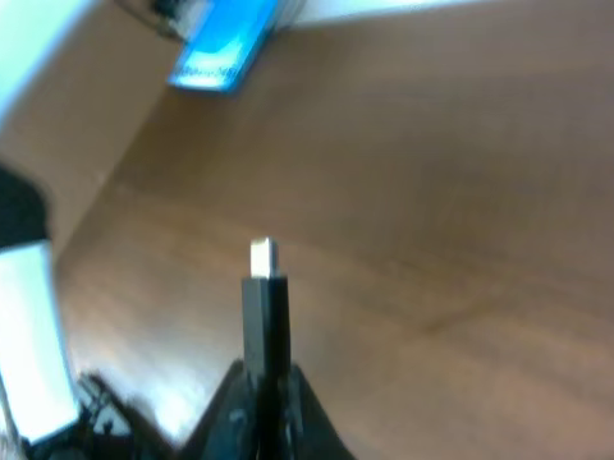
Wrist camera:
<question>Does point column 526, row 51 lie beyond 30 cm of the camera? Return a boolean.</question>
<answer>true</answer>
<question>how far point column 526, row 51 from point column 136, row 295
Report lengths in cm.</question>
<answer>64.8</answer>
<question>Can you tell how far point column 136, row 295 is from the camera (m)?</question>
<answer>0.675</answer>
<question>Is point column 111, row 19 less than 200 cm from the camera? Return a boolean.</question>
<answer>true</answer>
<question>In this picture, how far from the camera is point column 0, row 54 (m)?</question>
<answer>0.288</answer>
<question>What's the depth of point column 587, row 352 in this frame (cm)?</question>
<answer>33.8</answer>
